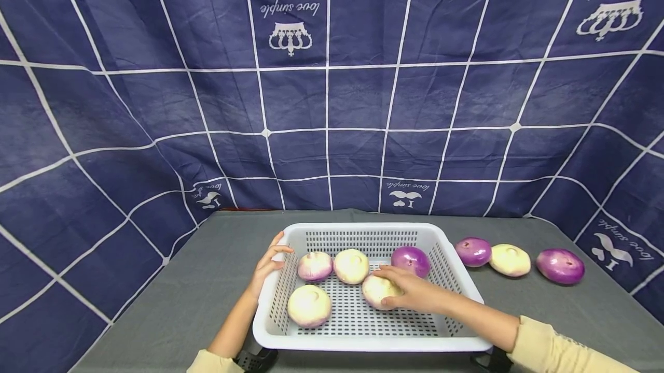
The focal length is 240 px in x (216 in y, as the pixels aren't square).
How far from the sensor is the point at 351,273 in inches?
18.84

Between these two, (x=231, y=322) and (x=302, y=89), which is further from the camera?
(x=302, y=89)

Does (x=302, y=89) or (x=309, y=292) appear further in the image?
(x=302, y=89)

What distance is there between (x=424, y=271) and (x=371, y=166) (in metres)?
0.321

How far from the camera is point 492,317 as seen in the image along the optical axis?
0.309 meters

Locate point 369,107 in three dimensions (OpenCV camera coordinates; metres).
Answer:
(0.079, -0.209, 0.571)

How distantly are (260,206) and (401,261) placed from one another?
47.6 cm

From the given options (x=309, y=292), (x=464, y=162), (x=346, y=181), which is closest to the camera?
(x=309, y=292)

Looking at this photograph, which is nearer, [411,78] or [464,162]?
[411,78]

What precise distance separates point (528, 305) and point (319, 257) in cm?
42.0

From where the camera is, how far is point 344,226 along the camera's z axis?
538 millimetres

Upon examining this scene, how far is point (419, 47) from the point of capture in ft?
1.561

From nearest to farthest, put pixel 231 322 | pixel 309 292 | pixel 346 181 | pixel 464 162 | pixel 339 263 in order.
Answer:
pixel 231 322, pixel 309 292, pixel 339 263, pixel 464 162, pixel 346 181

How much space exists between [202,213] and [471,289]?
0.707 meters

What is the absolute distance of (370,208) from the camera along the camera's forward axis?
76.1 cm

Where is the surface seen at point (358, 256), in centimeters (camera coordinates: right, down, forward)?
(4.7, 16.1, 49.4)

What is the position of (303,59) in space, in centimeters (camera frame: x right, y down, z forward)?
(-7.0, -30.6, 51.9)

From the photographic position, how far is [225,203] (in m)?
0.746

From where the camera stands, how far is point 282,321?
40.7 centimetres

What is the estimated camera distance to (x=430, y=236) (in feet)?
1.686

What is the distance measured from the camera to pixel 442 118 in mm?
560

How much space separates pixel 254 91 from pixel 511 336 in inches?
25.36

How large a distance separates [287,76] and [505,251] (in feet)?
2.108
